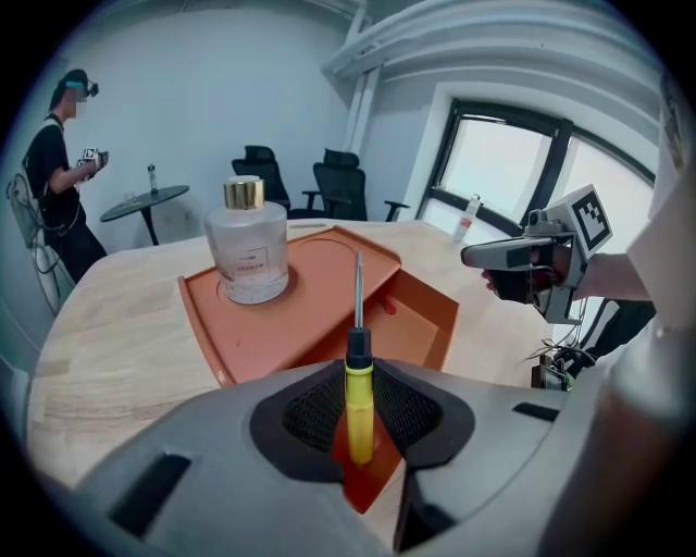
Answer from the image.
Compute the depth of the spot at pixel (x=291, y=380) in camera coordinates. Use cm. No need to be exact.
Looks like 7 cm.
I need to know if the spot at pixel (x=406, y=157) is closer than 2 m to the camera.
Yes
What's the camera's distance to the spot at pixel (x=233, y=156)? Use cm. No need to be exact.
Around 115 cm.
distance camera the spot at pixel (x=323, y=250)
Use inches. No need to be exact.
It's roughly 9 in from the lens.
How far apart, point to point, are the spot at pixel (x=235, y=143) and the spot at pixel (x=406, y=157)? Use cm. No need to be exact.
Roughly 157 cm in a straight line.
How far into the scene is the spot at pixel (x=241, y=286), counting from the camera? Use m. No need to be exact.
Roughly 0.12 m.
